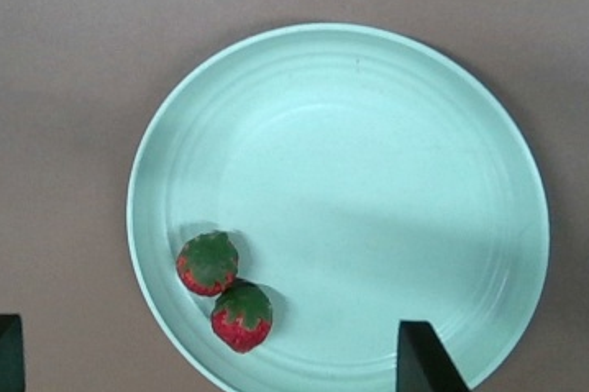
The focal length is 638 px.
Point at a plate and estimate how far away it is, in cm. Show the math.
Position in the image: (378, 174)
Opposite edges: (152, 310), (523, 136)
Size in pixels = sqrt((523 - 152)^2 + (310 - 136)^2) = 410 px
Actual size ≈ 19.8 cm
Depth = focal length * actual size / size in pixels = 638 * 19.8 / 410 = 30.8 cm
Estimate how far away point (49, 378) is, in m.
0.378
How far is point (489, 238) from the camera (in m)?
0.299
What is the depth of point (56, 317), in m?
0.371
